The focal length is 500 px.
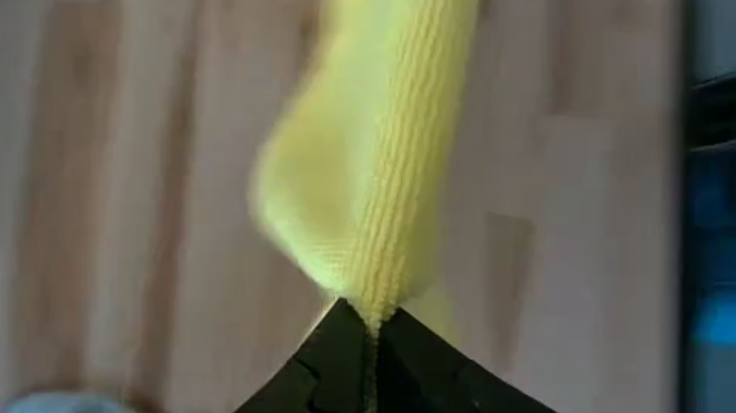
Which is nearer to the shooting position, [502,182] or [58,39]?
[58,39]

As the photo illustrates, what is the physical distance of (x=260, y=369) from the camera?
269 millimetres

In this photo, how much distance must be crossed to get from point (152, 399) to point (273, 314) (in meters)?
0.08

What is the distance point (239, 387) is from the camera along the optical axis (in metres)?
0.27

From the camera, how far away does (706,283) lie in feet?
1.15

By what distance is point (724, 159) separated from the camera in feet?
1.12

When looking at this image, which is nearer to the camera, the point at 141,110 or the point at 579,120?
the point at 141,110

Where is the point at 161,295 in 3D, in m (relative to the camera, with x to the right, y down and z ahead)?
(-0.113, 0.049, 0.260)

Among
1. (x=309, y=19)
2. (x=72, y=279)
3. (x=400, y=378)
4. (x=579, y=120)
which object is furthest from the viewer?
(x=579, y=120)

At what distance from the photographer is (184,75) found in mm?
277

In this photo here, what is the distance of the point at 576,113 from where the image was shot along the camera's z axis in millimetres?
341

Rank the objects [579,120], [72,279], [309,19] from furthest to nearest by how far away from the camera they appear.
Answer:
[579,120] > [309,19] > [72,279]

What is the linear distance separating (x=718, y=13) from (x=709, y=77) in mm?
50

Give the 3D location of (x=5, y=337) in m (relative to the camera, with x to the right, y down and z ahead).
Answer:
(-0.188, 0.068, 0.236)

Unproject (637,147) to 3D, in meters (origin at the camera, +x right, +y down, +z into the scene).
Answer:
(0.180, -0.039, 0.350)

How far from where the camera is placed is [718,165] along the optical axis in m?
0.34

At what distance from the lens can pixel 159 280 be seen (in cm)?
26.1

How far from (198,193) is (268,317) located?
8.0 centimetres

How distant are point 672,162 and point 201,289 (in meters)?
0.32

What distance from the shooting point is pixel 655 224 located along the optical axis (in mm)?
347

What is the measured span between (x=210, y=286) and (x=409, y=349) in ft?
0.70

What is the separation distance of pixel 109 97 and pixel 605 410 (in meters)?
0.35

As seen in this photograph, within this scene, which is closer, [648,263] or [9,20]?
[9,20]
